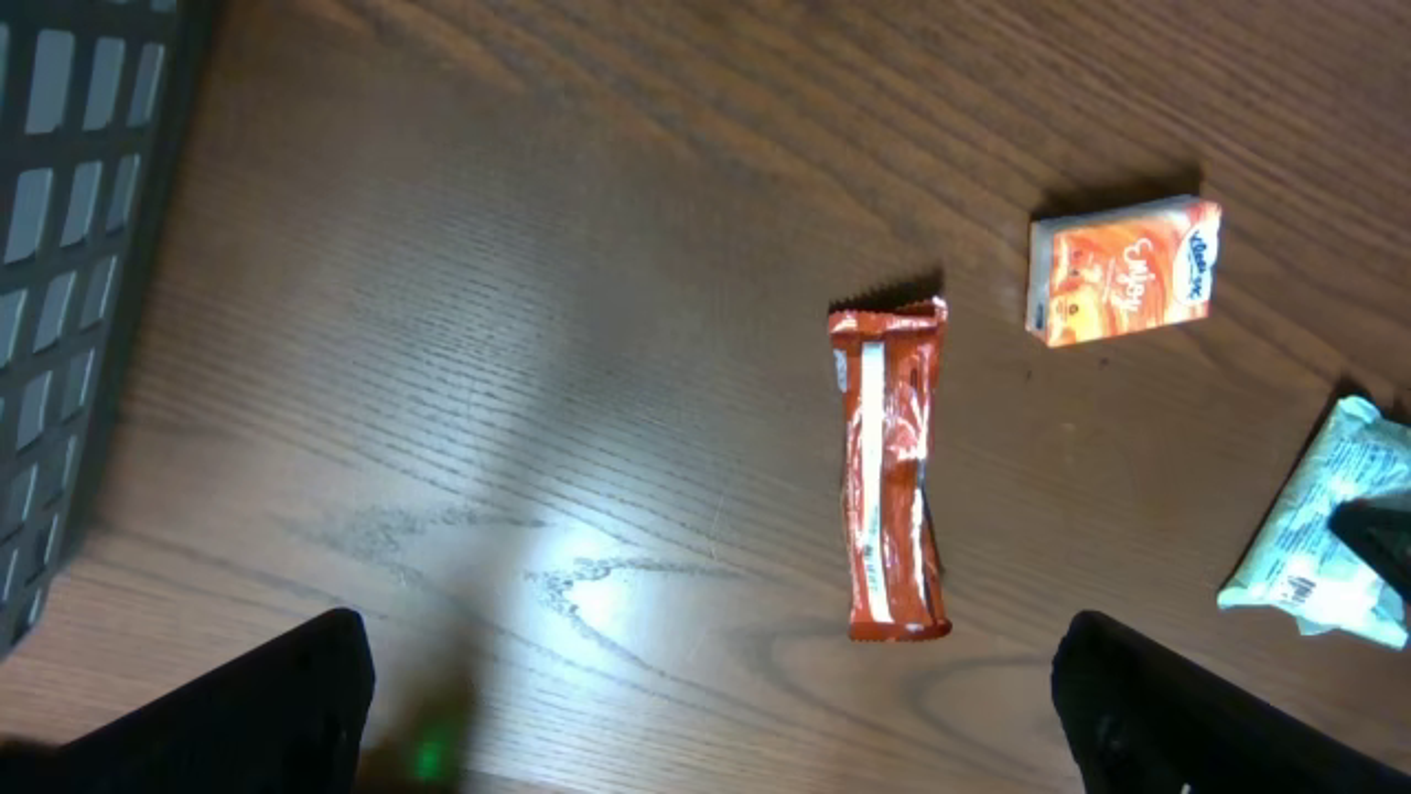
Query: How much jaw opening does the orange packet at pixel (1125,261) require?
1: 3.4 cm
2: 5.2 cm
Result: 2: 5.2 cm
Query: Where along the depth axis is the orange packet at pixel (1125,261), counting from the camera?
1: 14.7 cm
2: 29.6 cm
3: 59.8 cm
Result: 2: 29.6 cm
